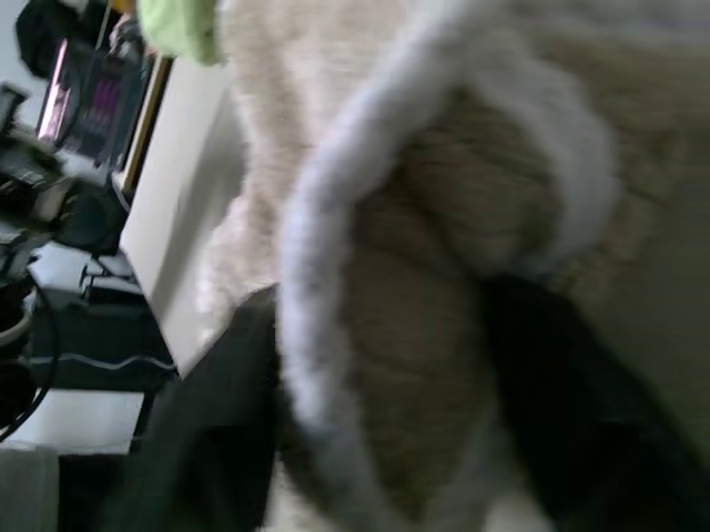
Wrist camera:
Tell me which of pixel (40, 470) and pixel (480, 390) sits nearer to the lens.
Should be pixel (480, 390).
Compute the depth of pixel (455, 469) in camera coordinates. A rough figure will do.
It's about 7 cm away.
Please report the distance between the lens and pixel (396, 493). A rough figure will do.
It's 7 cm away.
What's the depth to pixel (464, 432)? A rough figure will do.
Pixel (464, 432) sits about 7 cm away.
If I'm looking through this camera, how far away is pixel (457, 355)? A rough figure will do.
The depth is 8 cm.
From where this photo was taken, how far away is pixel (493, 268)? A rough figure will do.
That's 8 cm.
